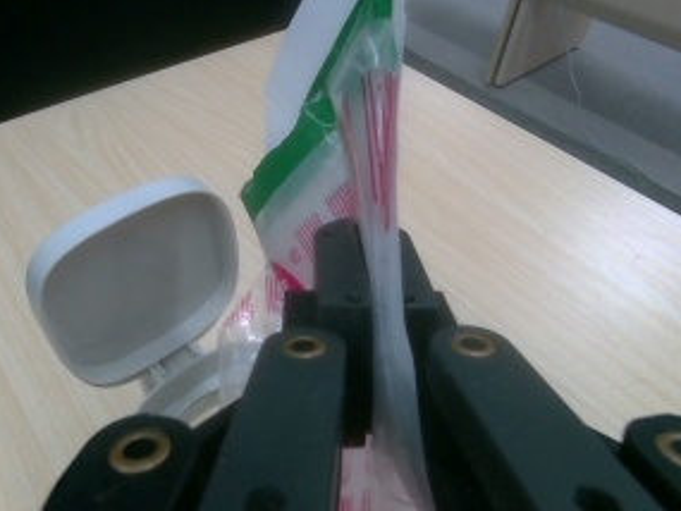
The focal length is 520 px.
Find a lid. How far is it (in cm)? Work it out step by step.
Location: (135, 268)
Opposite edges: (47, 330), (230, 223)
Apparent span = sqrt((230 - 47)**2 + (330 - 223)**2) = 212 px
Actual span ~ 7.2 cm
Distance from the camera = focal length * actual span / apparent span = 520 * 7.2 / 212 = 17.7 cm
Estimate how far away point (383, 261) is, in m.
0.088
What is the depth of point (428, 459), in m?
0.072
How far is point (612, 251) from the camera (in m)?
0.405
